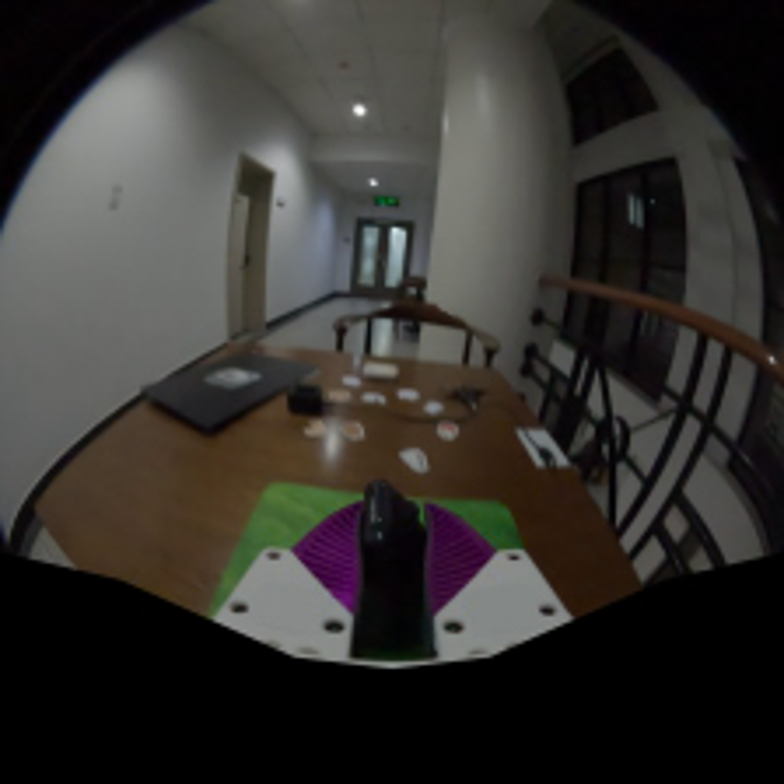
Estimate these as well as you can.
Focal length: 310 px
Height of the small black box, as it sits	30mm
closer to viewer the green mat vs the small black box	The green mat
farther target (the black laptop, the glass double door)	The glass double door
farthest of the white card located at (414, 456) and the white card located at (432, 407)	The white card located at (432, 407)
